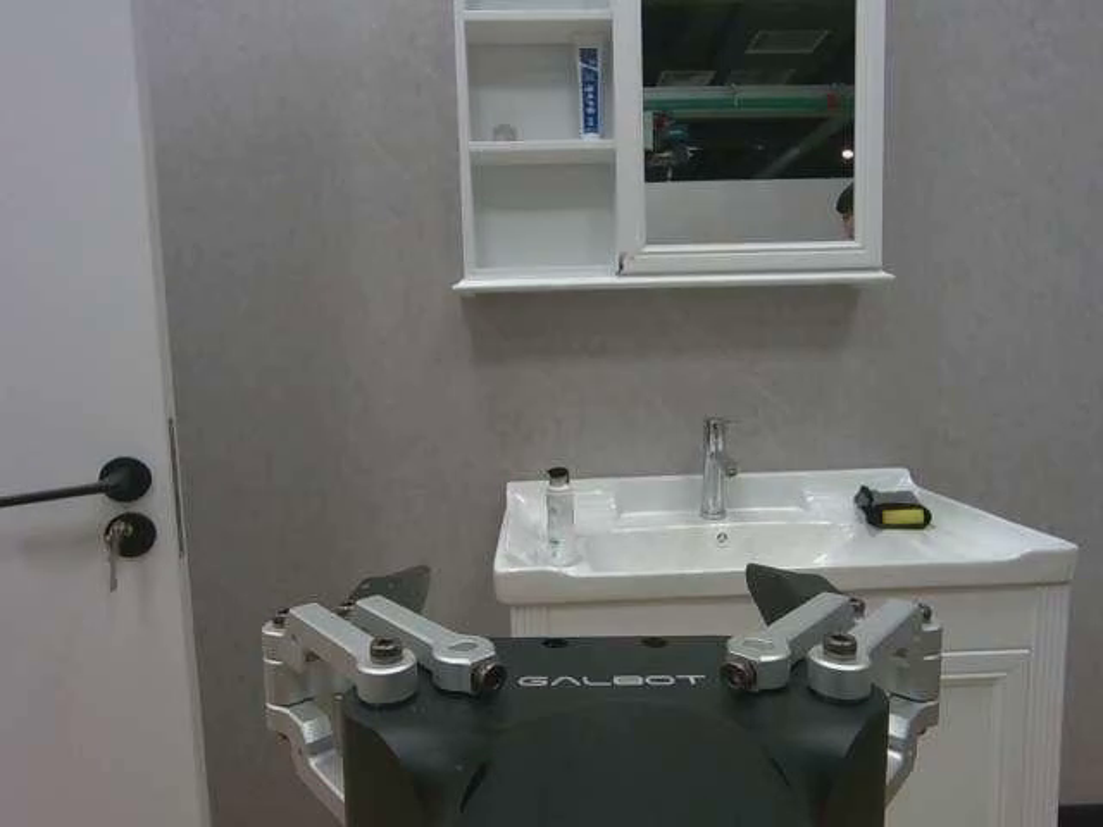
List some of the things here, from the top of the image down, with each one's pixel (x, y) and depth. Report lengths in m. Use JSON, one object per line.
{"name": "toothpaste tube", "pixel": [588, 54], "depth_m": 1.251}
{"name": "white vanity cabinet", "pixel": [604, 143], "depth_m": 1.214}
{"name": "silver faucet", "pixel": [719, 467], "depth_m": 1.292}
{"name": "black door handle", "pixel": [123, 479], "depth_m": 0.763}
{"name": "black and yellow object", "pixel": [881, 509], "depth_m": 1.205}
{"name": "clear bottle", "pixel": [560, 526], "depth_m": 1.024}
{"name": "silver key", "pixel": [118, 531], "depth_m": 0.769}
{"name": "white sink", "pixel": [640, 538], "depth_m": 1.256}
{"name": "white door", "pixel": [99, 707], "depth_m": 0.797}
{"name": "white vanity cabinet", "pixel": [991, 758], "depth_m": 0.962}
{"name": "white door", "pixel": [971, 767], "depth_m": 0.963}

